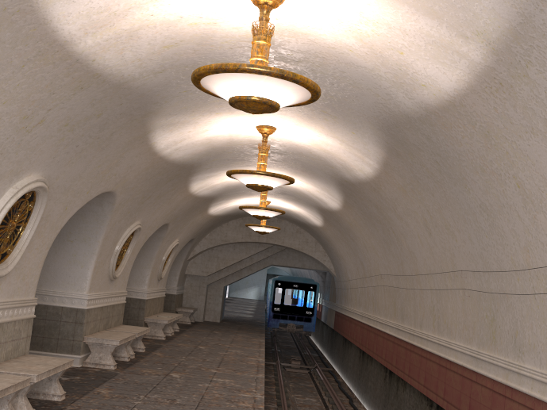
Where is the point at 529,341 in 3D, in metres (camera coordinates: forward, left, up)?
(6.69, -2.48, -1.32)

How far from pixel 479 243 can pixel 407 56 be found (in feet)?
9.11

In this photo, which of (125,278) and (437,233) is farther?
(125,278)

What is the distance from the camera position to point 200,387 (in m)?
11.0

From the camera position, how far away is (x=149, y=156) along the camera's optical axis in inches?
412

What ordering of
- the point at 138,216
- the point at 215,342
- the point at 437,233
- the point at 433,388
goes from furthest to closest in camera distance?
1. the point at 215,342
2. the point at 138,216
3. the point at 433,388
4. the point at 437,233

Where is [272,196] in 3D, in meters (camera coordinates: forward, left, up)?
(18.62, 0.02, 0.23)

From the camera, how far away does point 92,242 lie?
38.9 feet

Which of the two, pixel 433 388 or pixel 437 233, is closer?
pixel 437 233

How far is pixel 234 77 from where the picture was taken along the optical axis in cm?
515

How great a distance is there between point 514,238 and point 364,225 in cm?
765

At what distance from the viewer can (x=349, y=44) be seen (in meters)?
6.27

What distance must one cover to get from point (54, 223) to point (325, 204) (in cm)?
809

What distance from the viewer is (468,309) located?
8.76m

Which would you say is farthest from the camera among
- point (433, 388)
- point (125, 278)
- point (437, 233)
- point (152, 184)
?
point (125, 278)

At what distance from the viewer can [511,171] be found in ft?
20.0

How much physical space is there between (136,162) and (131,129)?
1.55m

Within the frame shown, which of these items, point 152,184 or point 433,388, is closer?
point 433,388

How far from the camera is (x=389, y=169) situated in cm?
952

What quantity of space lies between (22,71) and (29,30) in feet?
1.87

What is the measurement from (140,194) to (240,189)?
525 centimetres

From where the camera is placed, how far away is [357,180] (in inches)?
456

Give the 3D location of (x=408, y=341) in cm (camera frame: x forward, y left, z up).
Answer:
(1215, -236, -238)
